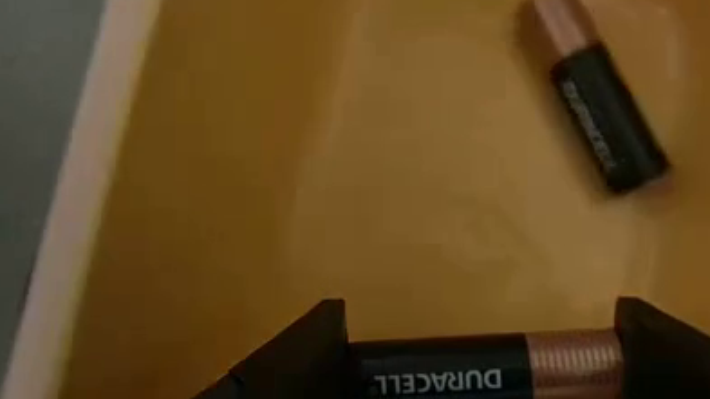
Q1. Looking at this photo, what's the depth of the surface at x=270, y=49?
A1. Around 11.1 cm

Q2. Looking at this photo, what's the depth of the surface at x=456, y=302?
A2. Around 11.3 cm

Q3. Looking at this photo, what's the depth of the surface at x=109, y=94?
A3. Around 8.7 cm

Q4. Looking at this photo, what's the depth of the surface at x=232, y=92?
A4. Around 10.5 cm

